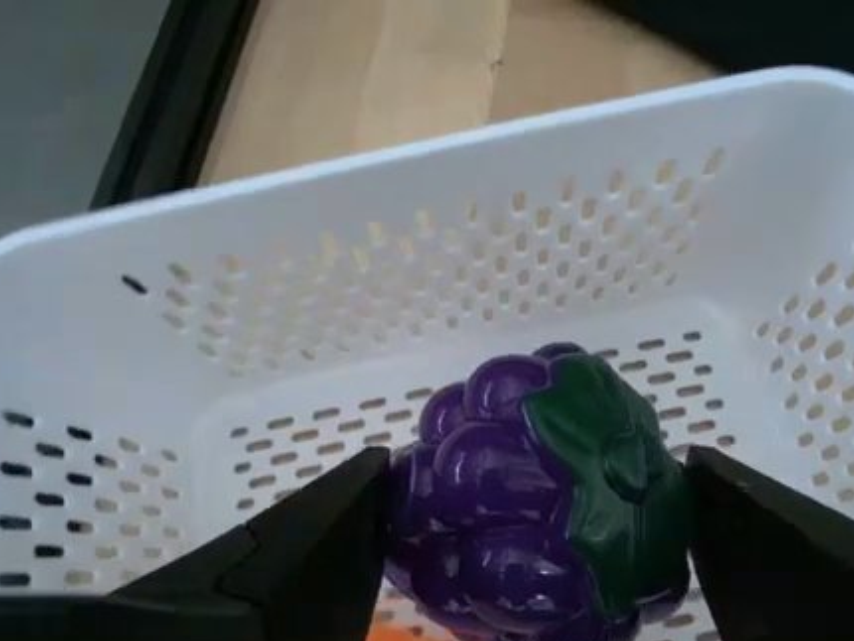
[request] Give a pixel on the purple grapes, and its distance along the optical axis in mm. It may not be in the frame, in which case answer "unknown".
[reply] (525,505), 85 millimeters
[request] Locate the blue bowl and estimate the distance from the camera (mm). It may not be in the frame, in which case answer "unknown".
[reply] unknown
